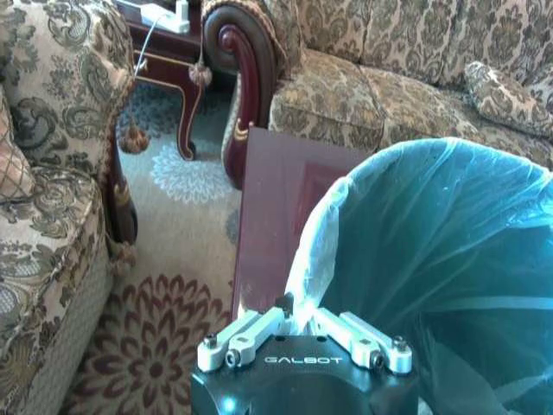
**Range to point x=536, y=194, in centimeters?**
About 21.2 centimeters from the camera.

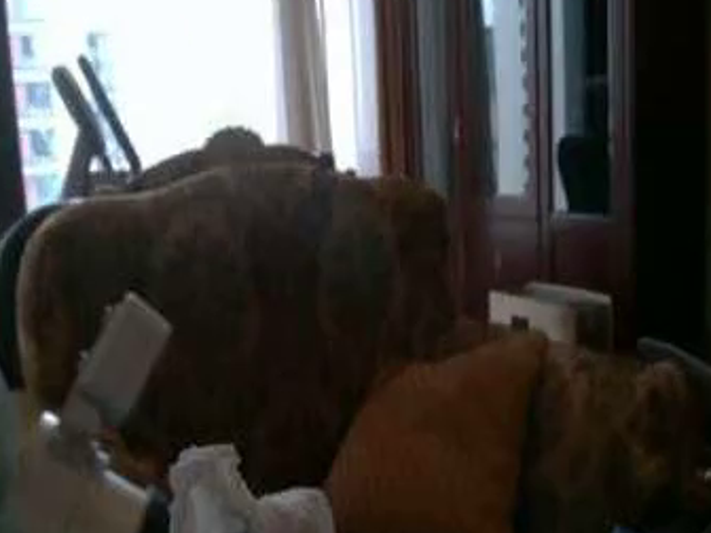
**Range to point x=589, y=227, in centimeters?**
About 257.0 centimeters from the camera.

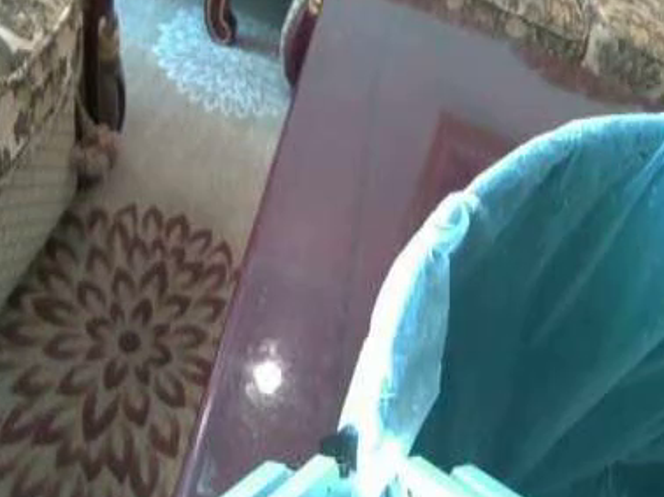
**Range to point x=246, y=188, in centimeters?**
About 141.0 centimeters from the camera.

